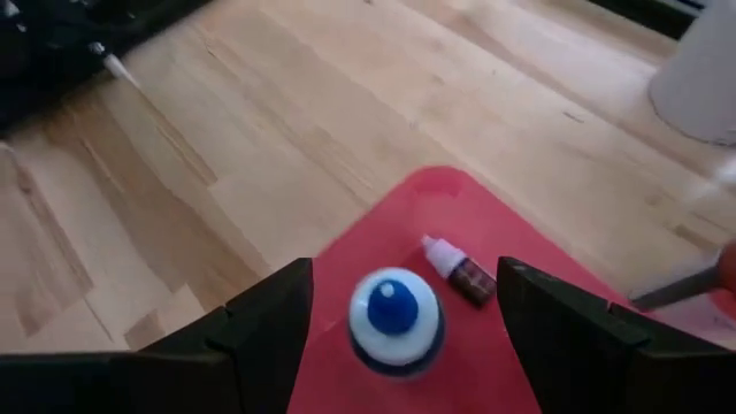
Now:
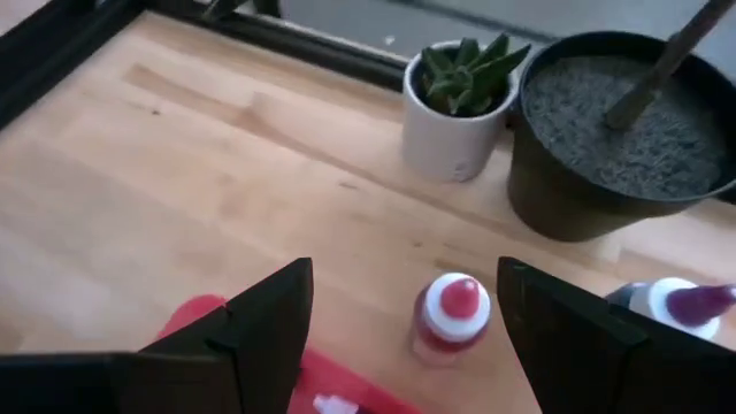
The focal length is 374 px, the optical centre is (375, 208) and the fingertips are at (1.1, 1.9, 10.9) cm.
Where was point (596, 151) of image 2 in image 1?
out of view
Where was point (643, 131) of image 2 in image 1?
out of view
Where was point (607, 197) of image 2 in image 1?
out of view
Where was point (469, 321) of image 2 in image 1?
out of view
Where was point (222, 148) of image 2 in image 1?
[433, 48]
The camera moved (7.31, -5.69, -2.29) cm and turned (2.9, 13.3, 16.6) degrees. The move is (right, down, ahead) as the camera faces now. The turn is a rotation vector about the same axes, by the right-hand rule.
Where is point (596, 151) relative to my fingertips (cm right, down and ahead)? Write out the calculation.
Match in image 1: out of view, so can't triangulate
Depth ≈ 20.6 cm
Right of the camera = (x - centre x) · depth / focal length = (596 - 375) · 20.6 / 374 = 12.2 cm
Down from the camera = (y - centre y) · depth / focal length = (151 - 208) · 20.6 / 374 = -3.1 cm
From the fingertips = (right, down, depth) - fingertips = (12.2, -3.1, 20.6) - (1.1, 1.9, 10.9) = (11.1, -5.0, 9.7) cm
Would closing now pinch that exact spot? no
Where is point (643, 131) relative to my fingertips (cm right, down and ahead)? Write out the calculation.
Match in image 1: out of view, so can't triangulate
Depth ≈ 21.0 cm
Right of the camera ≈ 15.2 cm
Down from the camera ≈ -4.4 cm
From the fingertips = (right, down, depth) - fingertips = (15.2, -4.4, 21.0) - (1.1, 1.9, 10.9) = (14.1, -6.3, 10.1) cm
Would closing now pinch that exact spot? no
